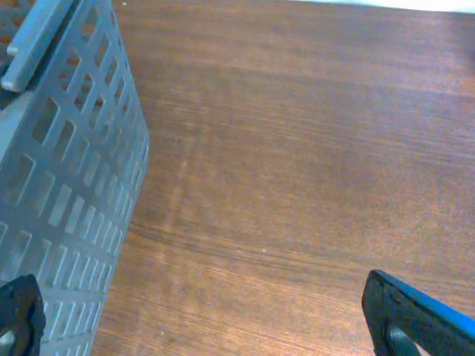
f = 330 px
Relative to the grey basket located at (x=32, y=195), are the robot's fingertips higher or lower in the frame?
Lower.

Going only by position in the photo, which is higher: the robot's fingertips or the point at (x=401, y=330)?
The robot's fingertips.

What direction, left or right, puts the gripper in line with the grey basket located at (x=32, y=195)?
Left.

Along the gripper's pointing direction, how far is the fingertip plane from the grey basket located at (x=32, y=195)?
89 mm.

